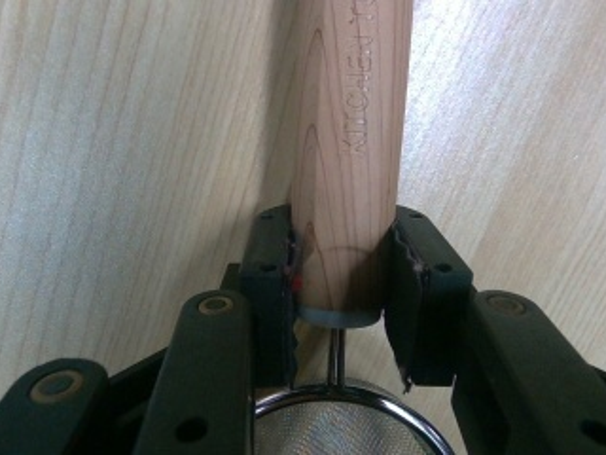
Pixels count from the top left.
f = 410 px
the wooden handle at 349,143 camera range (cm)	7.9
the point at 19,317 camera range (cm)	10.6
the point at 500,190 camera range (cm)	11.3
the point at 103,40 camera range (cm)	9.4
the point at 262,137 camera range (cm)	10.3
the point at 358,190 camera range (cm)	8.1
